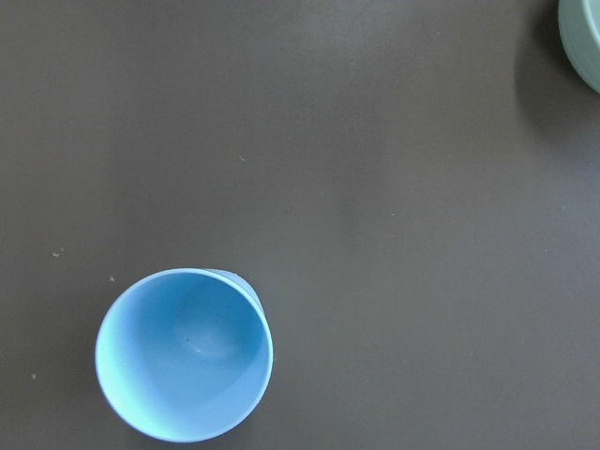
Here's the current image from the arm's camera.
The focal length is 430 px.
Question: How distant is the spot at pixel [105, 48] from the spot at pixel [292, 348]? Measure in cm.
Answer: 22.2 centimeters.

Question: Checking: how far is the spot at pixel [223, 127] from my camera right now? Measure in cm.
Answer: 27.3 centimeters.

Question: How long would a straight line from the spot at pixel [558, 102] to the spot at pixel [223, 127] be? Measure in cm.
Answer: 21.5 centimeters.

